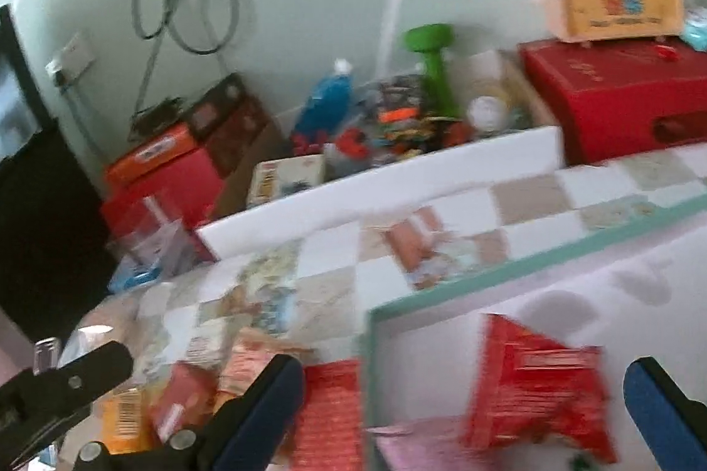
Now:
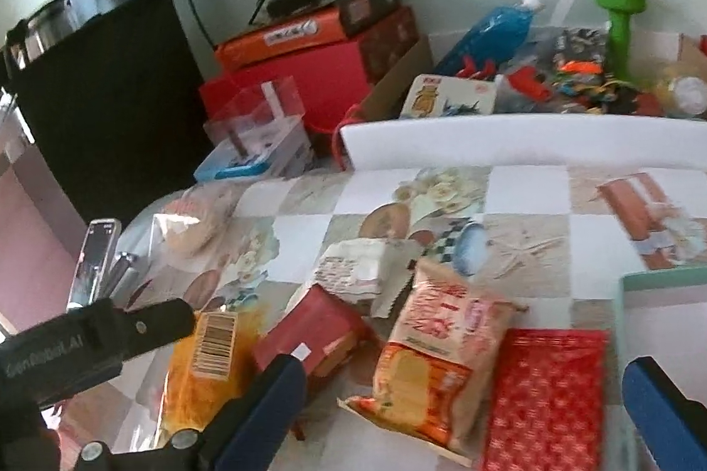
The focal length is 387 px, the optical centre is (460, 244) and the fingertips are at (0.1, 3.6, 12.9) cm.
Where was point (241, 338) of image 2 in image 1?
[144, 408]
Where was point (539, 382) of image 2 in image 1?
[322, 404]
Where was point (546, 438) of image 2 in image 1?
[326, 446]
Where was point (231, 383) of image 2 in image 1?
[141, 439]
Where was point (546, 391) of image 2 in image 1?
[326, 410]
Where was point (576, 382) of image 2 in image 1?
[347, 401]
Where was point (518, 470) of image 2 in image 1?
out of view
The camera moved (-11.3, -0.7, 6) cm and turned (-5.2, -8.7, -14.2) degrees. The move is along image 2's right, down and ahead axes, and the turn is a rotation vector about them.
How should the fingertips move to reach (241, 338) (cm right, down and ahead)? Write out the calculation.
Same point in image 1: (144, 408)
Lens distortion: too large to triangulate
Depth by eye ≈ 19.9 cm
Right of the camera ≈ -13.0 cm
Down from the camera ≈ 5.6 cm
Offset = (right, down, depth) − fingertips = (-13.0, 5.6, 19.9) − (0.1, 3.6, 12.9) = (-13.1, 2.0, 7.0) cm
Between the fingers? no
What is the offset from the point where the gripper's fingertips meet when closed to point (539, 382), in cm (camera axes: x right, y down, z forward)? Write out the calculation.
Same point in image 1: (322, 404)
Lens distortion: too large to triangulate
Depth by eye ≈ 18.1 cm
Right of the camera ≈ 4.0 cm
Down from the camera ≈ 6.9 cm
Offset = (right, down, depth) − fingertips = (4.0, 6.9, 18.1) − (0.1, 3.6, 12.9) = (3.9, 3.3, 5.2) cm
Between the fingers? no
